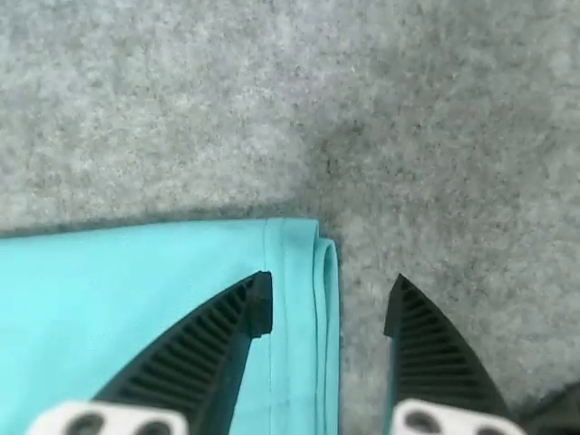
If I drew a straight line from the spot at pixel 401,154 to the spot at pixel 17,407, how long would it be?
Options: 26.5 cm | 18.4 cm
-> 18.4 cm
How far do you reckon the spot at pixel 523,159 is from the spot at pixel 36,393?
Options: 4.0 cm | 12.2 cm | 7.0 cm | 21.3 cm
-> 21.3 cm
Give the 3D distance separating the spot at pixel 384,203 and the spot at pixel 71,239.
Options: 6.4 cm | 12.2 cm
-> 12.2 cm
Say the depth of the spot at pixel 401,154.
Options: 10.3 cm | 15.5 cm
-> 15.5 cm
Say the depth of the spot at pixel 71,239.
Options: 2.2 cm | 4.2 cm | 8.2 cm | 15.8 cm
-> 15.8 cm
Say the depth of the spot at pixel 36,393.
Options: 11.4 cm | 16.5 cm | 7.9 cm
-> 16.5 cm
